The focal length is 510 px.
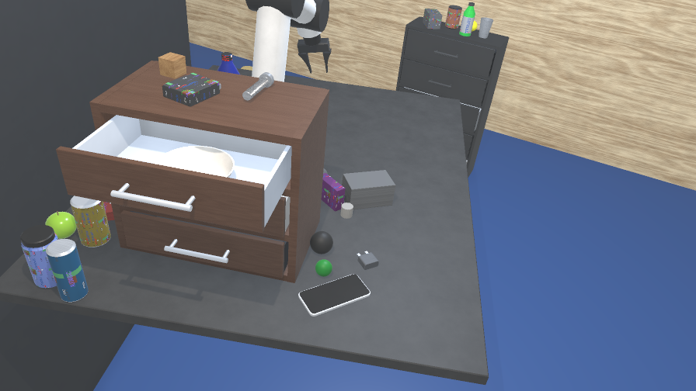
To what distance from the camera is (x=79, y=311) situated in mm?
1076

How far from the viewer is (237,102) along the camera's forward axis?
3.486ft

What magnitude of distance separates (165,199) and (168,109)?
203mm

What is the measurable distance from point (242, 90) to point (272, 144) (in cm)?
13.8

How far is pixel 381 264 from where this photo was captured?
4.108ft

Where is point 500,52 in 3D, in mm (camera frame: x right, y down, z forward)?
(799, -750, 2693)

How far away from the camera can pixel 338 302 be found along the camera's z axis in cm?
112.9

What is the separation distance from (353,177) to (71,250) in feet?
2.35

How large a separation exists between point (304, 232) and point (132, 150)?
41.1 centimetres

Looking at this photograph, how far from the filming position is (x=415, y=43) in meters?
2.81

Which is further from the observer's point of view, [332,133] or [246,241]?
[332,133]

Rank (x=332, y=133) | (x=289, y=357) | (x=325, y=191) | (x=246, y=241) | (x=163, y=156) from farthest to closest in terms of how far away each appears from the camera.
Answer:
(x=289, y=357), (x=332, y=133), (x=325, y=191), (x=246, y=241), (x=163, y=156)

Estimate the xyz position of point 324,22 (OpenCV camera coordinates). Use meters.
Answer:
(-0.075, -0.550, 1.637)

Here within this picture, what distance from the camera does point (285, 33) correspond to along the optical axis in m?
1.29

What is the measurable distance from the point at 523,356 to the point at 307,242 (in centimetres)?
129.4

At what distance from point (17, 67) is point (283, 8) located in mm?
636

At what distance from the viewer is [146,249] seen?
118.9 cm

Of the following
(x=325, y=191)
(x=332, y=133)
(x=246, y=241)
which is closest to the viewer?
(x=246, y=241)

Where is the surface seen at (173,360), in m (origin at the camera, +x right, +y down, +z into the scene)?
(-0.653, 0.618, 1.926)

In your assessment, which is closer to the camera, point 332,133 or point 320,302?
point 320,302

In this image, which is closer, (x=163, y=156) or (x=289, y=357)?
(x=163, y=156)

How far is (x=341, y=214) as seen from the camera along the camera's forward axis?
1.39 meters

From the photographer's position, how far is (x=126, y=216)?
3.746ft
